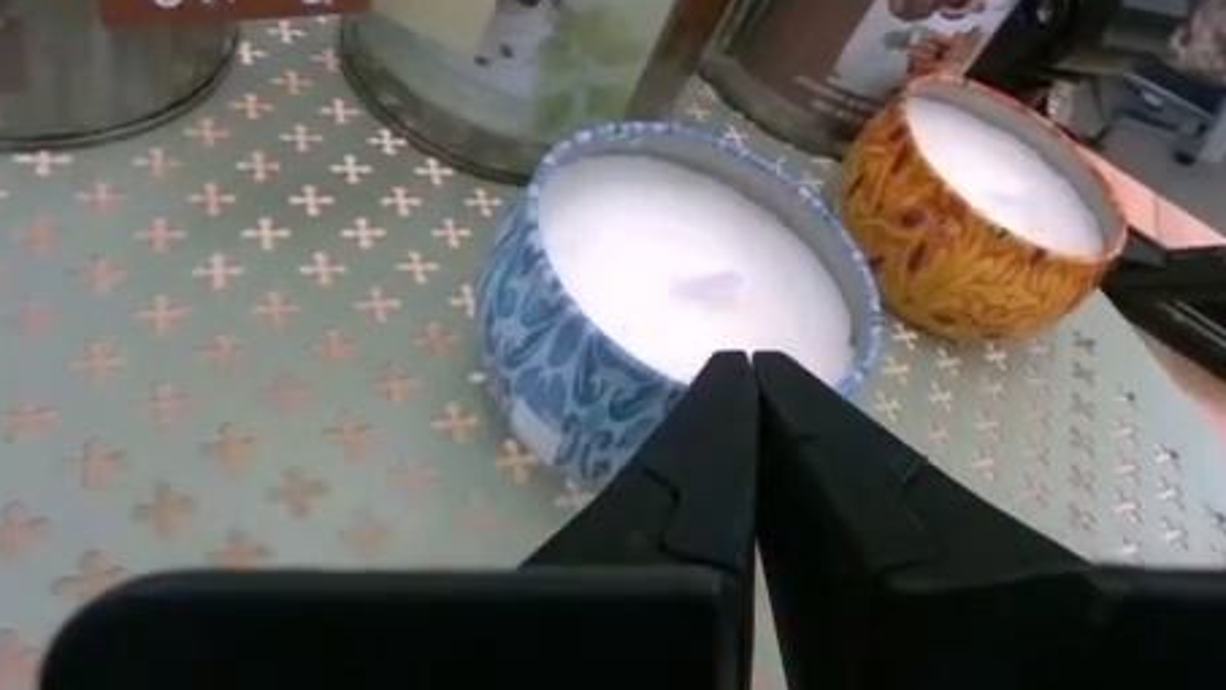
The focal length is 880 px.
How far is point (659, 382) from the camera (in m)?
0.121
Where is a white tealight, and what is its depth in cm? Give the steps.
Location: (989, 166)
Opposite edges: (906, 100), (1099, 254)
Size in pixels = √((1099 - 906)² + (254 - 100)²) = 247 px
Physical size ≈ 5.6 cm
Depth = focal length × physical size / size in pixels = 880 × 5.6 / 247 = 20.0 cm
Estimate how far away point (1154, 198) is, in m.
0.683
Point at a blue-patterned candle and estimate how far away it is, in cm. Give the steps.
Location: (672, 261)
Opposite edges: (481, 346), (833, 221)
Size in pixels = √((833 - 481)² + (346 - 221)²) = 374 px
Physical size ≈ 6.5 cm
Depth = focal length × physical size / size in pixels = 880 × 6.5 / 374 = 15.3 cm
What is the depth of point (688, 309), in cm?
13.8
